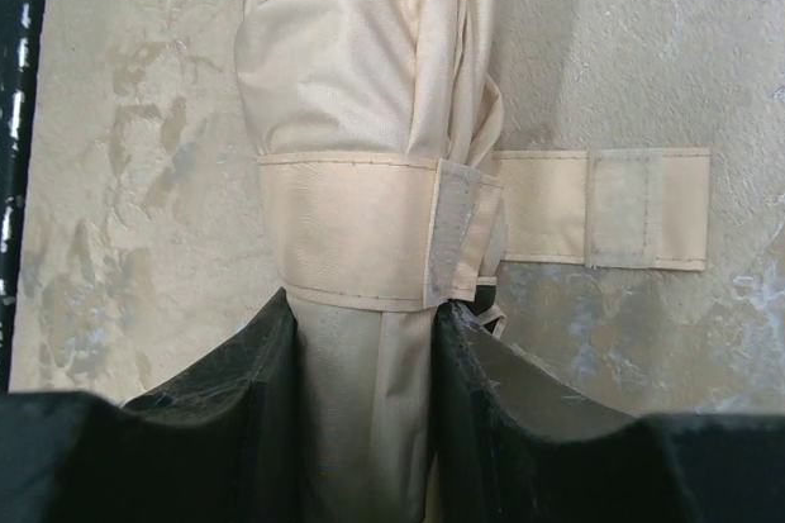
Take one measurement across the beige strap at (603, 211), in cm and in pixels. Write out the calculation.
Physical size ≈ 2.9 cm
Edges: (603, 151), (603, 266)
Size in the image = 266 - 151 = 115 px
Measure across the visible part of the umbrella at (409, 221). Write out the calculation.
Physical size ≈ 5.1 cm
Edges: (268, 227), (500, 218)
Size in the image = sqrt((500 - 268)^2 + (227 - 218)^2) = 232 px
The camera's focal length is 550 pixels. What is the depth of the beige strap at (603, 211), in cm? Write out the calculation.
Depth = focal length * physical size / size in the image = 550 * 2.9 / 115 = 13.9 cm
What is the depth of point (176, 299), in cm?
19.2
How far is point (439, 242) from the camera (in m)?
0.109
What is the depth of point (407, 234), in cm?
10.5
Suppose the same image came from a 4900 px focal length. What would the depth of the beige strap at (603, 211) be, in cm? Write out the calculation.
Depth = focal length * physical size / size in the image = 4900 * 2.9 / 115 = 123.6 cm
